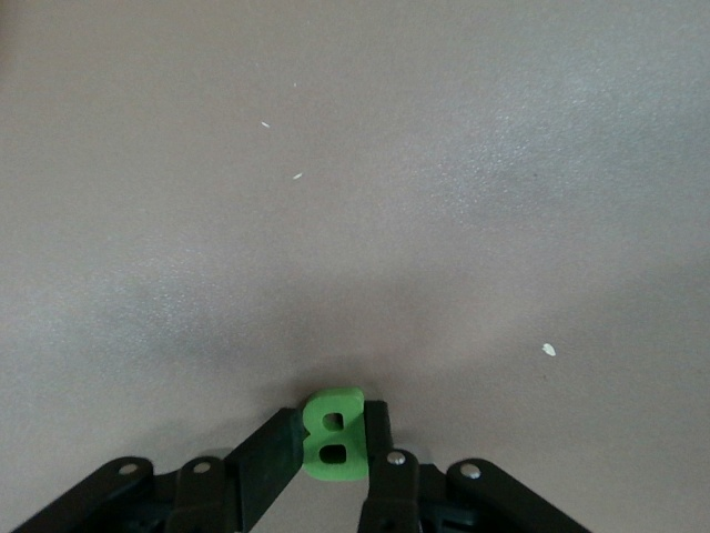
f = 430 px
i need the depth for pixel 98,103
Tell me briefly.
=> 0.158 meters.
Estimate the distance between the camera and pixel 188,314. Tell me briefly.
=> Estimated at 0.159 meters.
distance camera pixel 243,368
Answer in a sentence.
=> It's roughly 0.159 meters from the lens.
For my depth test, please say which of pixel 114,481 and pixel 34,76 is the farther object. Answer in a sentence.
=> The more distant is pixel 34,76.
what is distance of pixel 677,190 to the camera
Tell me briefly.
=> Approximately 0.145 meters.
